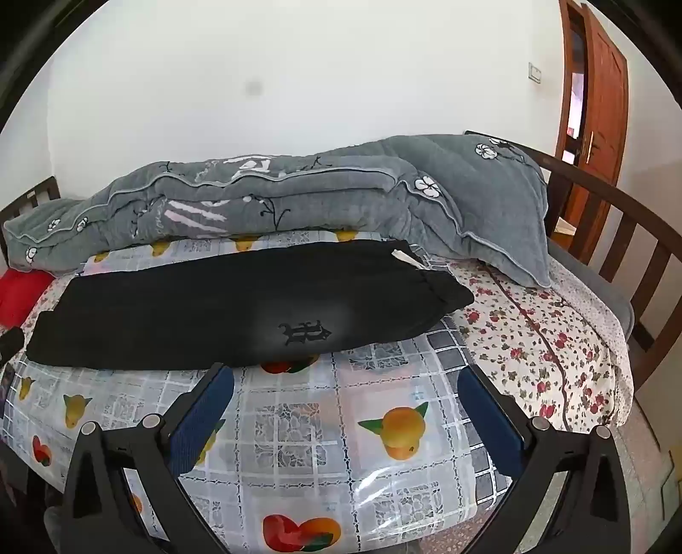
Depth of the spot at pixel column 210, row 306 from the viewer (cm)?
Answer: 39.1 centimeters or so.
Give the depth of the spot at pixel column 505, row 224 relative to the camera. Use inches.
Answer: Estimated at 19.0 inches.
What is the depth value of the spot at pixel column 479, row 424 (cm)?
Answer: Roughly 8.3 centimeters from the viewpoint.
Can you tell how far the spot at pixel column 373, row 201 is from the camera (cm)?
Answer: The spot at pixel column 373, row 201 sits about 56.2 centimeters away.
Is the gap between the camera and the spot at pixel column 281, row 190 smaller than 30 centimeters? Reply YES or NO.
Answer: NO
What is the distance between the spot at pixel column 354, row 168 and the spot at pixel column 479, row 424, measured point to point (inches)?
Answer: Just about 22.2 inches.
